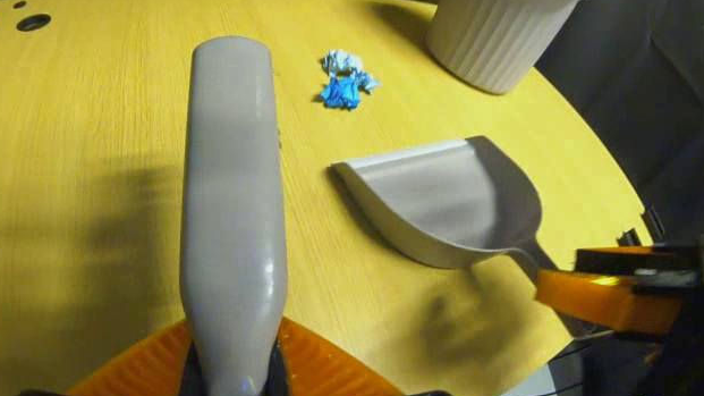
The direct distance between the trash near (346, 79) and point (179, 348) works out to 390 millimetres.
The camera is separated from the trash near (346, 79) by 423 millimetres.
The Euclidean distance from the broom near (231, 194) to the ribbed bin near (499, 13) measures 525 millimetres.
Along the viewing axis, the desk near (23, 217) lies beyond the broom near (231, 194) by 93 millimetres.
The actual distance between the dustpan near (442, 200) and the desk near (23, 217) is close to 402 millimetres.
